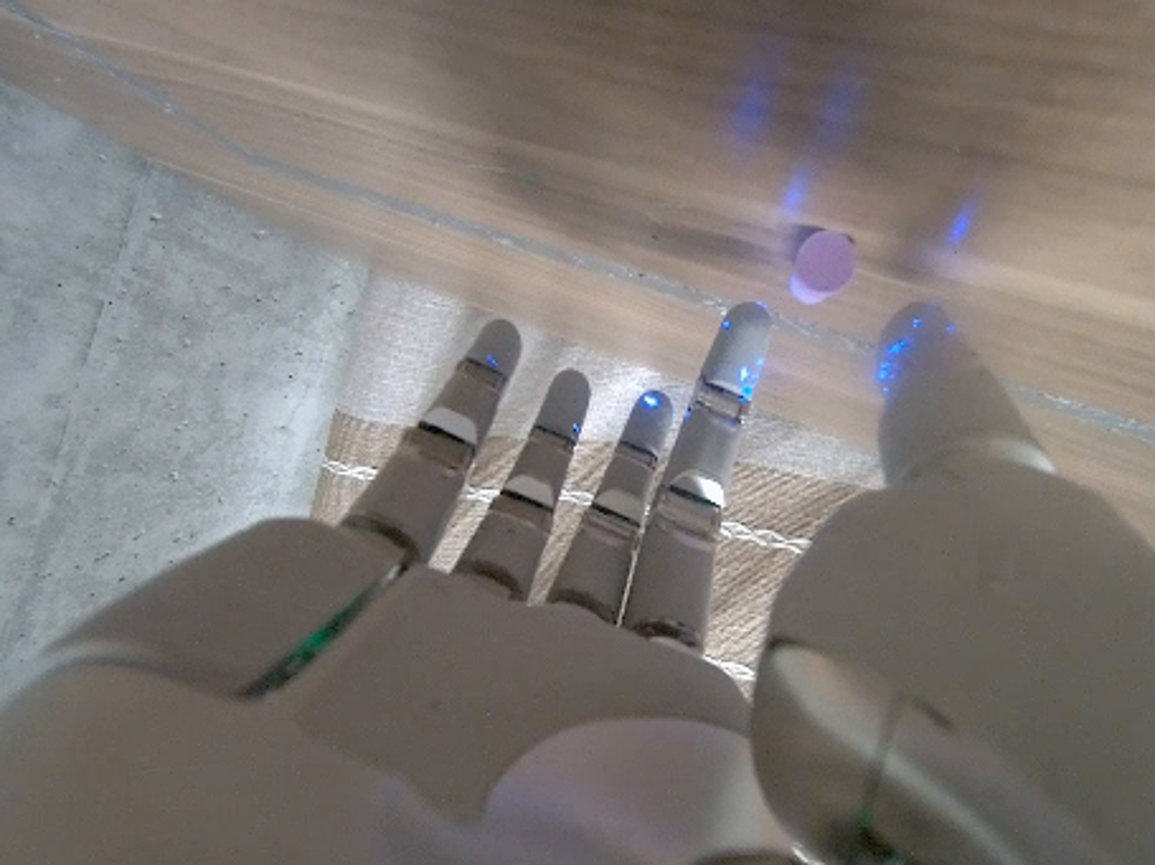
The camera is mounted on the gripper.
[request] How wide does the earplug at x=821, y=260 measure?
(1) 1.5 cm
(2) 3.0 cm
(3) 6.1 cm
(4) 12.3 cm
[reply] 1
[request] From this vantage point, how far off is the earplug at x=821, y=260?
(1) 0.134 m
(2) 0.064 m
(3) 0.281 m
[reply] 1
